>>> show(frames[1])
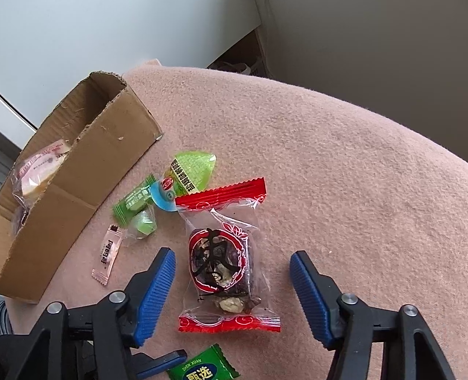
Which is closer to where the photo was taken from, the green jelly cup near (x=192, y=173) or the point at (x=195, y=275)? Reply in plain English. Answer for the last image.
Looking at the green jelly cup near (x=192, y=173) and the point at (x=195, y=275), what sits nearer the lens is the point at (x=195, y=275).

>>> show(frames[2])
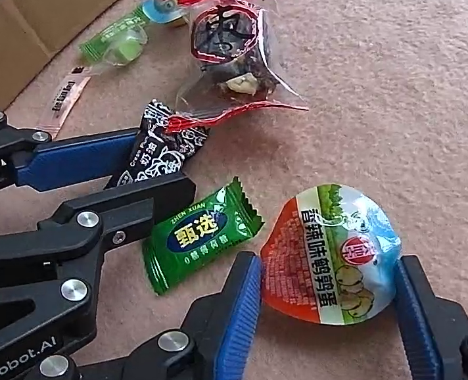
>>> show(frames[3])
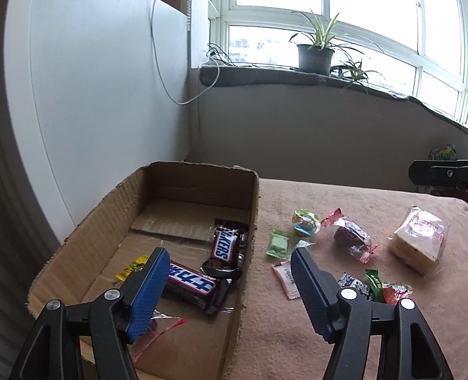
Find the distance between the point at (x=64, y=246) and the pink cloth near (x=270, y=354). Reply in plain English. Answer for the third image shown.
The actual distance between the point at (x=64, y=246) and the pink cloth near (x=270, y=354) is close to 210 mm.

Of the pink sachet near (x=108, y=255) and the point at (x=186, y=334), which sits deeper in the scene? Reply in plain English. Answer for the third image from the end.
Between the pink sachet near (x=108, y=255) and the point at (x=186, y=334), the one lying at greater depth is the pink sachet near (x=108, y=255).

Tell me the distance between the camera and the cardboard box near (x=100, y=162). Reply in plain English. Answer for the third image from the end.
The distance from the camera to the cardboard box near (x=100, y=162) is 165 mm.

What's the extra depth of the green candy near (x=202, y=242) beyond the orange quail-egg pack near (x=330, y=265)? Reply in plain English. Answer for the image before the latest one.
Seen from the camera, the green candy near (x=202, y=242) lies further off than the orange quail-egg pack near (x=330, y=265) by about 29 mm.

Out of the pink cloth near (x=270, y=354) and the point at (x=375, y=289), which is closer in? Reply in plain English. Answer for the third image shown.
Of the two, the pink cloth near (x=270, y=354) and the point at (x=375, y=289), the one nearest the camera is the pink cloth near (x=270, y=354).

